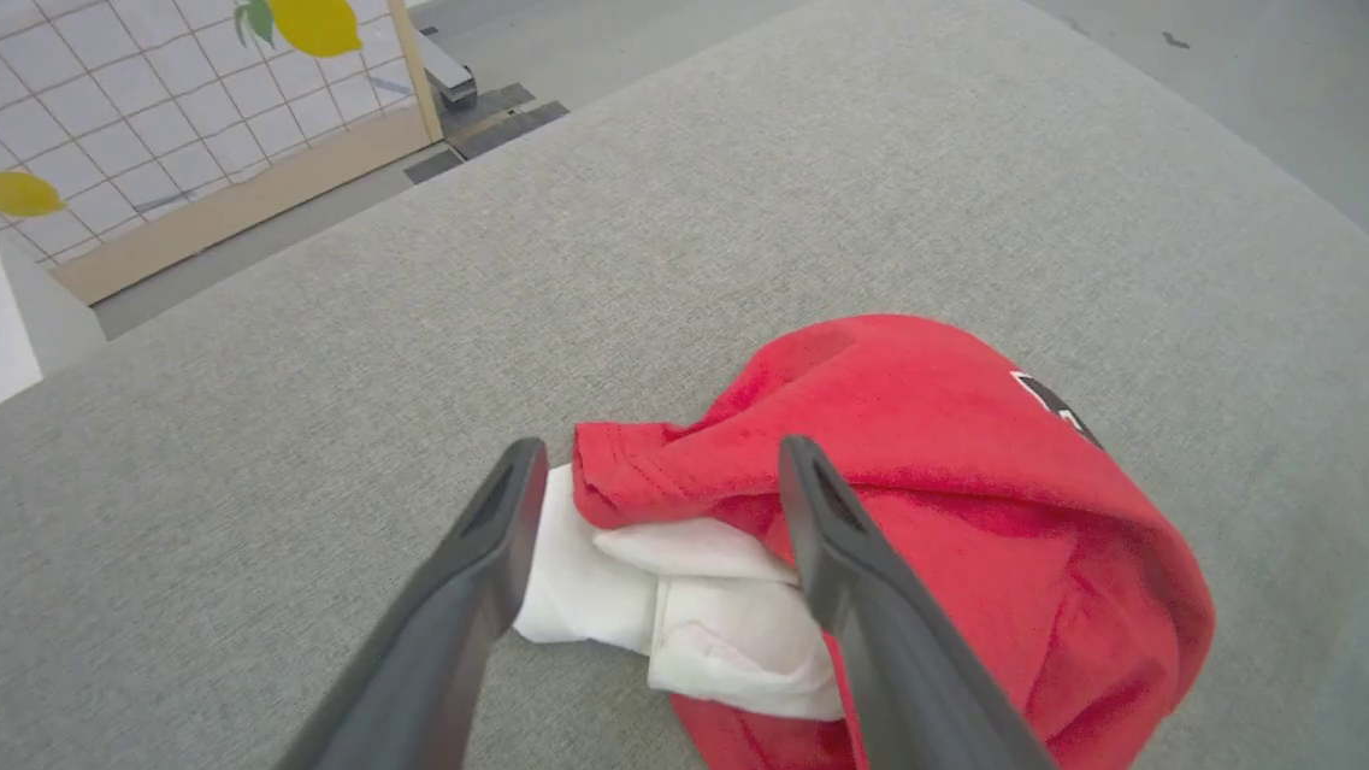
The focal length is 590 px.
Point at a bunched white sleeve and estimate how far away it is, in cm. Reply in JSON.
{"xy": [702, 616], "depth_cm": 16.7}
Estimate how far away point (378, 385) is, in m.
0.23
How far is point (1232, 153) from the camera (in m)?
0.35
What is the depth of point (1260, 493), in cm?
24.0
